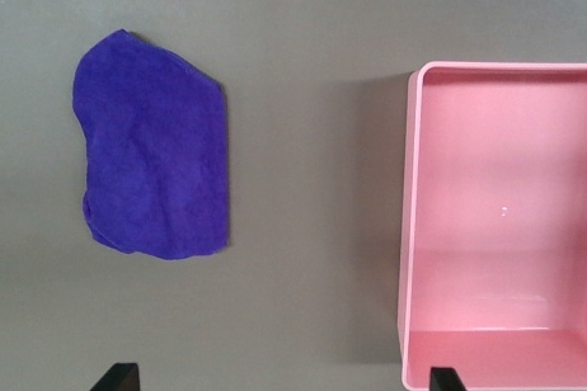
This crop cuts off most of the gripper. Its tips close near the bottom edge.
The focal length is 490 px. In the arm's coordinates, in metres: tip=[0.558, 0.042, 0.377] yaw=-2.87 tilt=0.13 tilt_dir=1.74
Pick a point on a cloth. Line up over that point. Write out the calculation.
Cloth: pixel (155, 161)
Spot straight below the gripper: (312, 167)
Offset right in the image ≈ -0.168 m
Offset up in the image ≈ 0.009 m
Image right, in the arm's axes = (cos(yaw), sin(yaw)) = (cos(-2.87), sin(-2.87)) = (-0.963, -0.268)
Image up, in the arm's axes = (-sin(yaw), cos(yaw)) = (0.268, -0.963)
Move = offset right × image right + offset up × image up = -0.168 × (-0.963, -0.268) + 0.009 × (0.268, -0.963) = (0.164, 0.036) m
Goal = tip + move = (0.558, 0.042) + (0.164, 0.036) = (0.722, 0.078) m
Distance to move = √(0.164² + 0.036²) = 0.168 m
Lined up before moving (within 0.02 m)? 0.168 ≥ 0.02, so no
